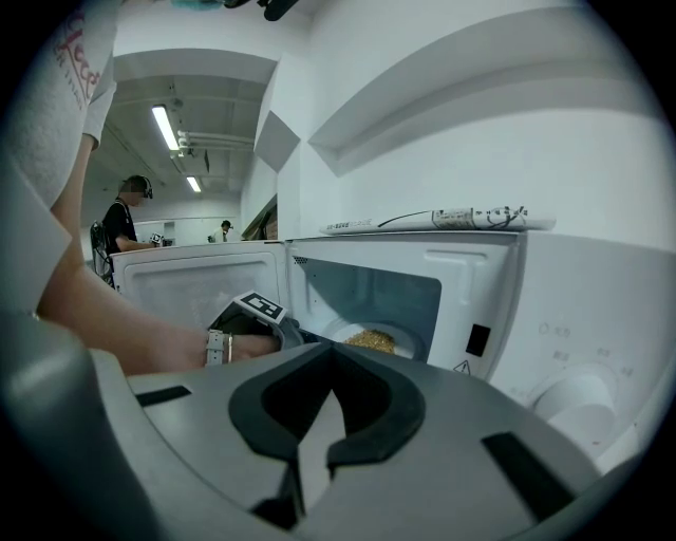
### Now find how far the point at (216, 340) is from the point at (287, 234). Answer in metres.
Around 0.714 metres, point to point.

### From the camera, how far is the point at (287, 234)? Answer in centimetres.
Depth: 79.9 centimetres.

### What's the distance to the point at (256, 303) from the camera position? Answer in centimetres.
Close to 19.3 centimetres.

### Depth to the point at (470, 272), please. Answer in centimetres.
Its depth is about 8.2 centimetres.

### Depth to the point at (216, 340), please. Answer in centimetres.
The depth is 14.0 centimetres.

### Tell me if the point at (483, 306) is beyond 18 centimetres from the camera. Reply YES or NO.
NO

